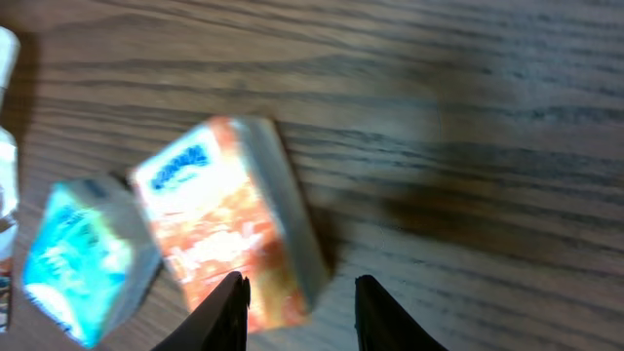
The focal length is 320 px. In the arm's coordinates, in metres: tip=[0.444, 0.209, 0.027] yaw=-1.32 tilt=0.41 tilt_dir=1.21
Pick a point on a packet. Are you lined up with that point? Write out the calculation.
Packet: pixel (215, 185)
Where the gripper would land: (336, 248)
Error right in the image ≈ -0.033 m
Error up in the image ≈ 0.029 m
Image right, in the arm's axes = (cos(yaw), sin(yaw)) = (cos(-1.32), sin(-1.32)) = (0.248, -0.969)
Image up, in the arm's axes = (-sin(yaw), cos(yaw)) = (0.969, 0.248)
Move = error right × image right + error up × image up = -0.033 × (0.248, -0.969) + 0.029 × (0.969, 0.248) = (0.020, 0.039) m
New position = tip + move = (0.444, 0.209) + (0.020, 0.039) = (0.464, 0.248) m
Length of the move = √(0.020² + 0.039²) = 0.044 m
Lined up (within 0.02 m)? 0.044 ≥ 0.02, so no
